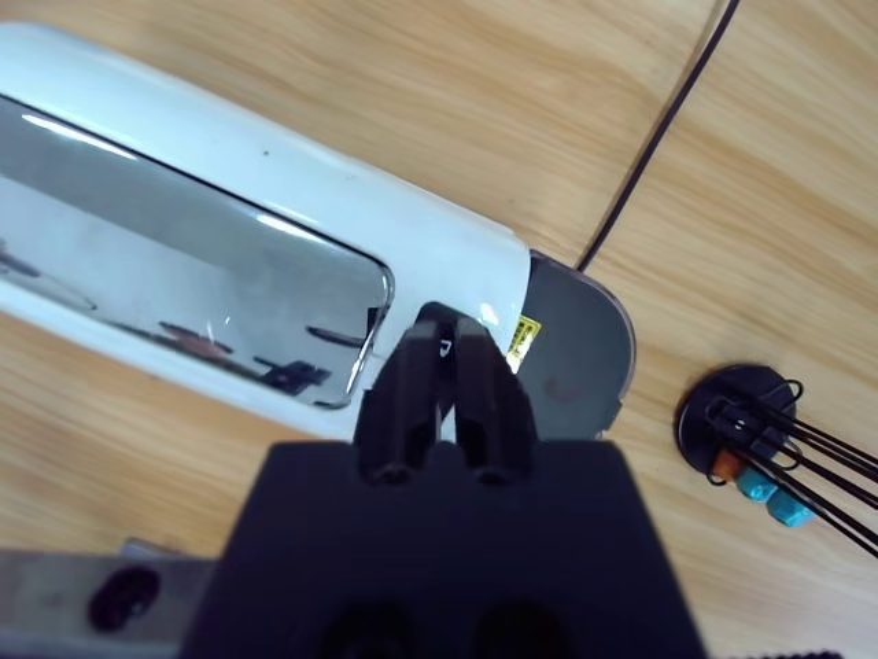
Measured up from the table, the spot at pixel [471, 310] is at 0.218 m.
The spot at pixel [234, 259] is 0.216 m above the table.
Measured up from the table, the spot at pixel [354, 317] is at 0.221 m.
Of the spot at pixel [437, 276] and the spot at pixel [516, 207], the spot at pixel [437, 276] is higher.
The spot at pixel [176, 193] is 0.215 m above the table.
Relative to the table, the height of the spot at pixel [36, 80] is 0.210 m.
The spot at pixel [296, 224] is 0.214 m above the table.
